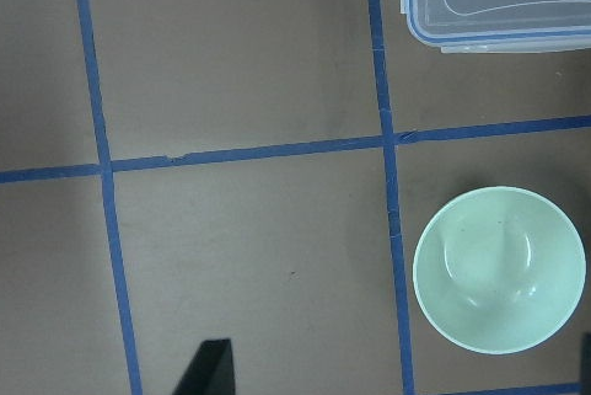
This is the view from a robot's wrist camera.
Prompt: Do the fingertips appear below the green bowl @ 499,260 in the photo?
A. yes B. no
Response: A. yes

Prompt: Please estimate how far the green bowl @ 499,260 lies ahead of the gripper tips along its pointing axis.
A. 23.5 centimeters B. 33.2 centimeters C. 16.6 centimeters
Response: B. 33.2 centimeters

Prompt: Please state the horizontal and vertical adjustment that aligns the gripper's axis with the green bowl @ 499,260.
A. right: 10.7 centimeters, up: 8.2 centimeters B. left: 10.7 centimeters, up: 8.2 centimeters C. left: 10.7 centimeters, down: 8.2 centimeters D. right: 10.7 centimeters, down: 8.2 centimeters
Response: D. right: 10.7 centimeters, down: 8.2 centimeters

